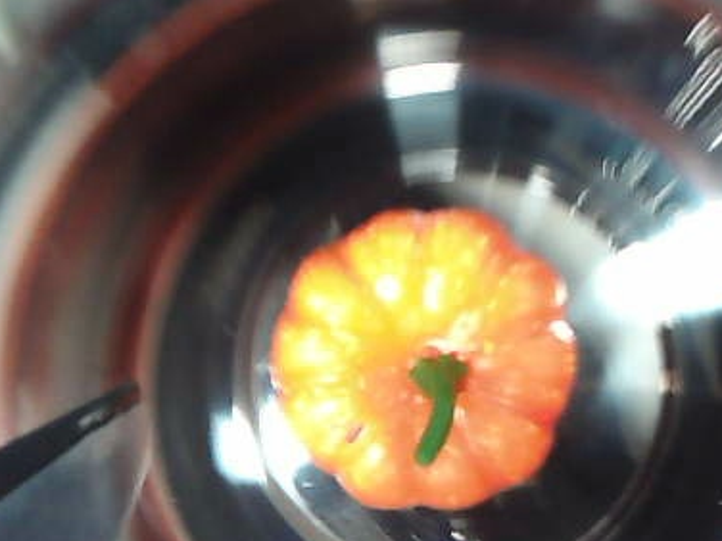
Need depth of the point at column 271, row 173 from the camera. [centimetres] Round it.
About 28 centimetres
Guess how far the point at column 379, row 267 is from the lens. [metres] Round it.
About 0.21 metres
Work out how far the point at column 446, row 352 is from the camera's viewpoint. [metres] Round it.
About 0.21 metres
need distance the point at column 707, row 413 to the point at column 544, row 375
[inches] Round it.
About 3 inches
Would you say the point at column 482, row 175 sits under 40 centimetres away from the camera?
Yes
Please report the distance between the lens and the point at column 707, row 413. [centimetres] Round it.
About 26 centimetres
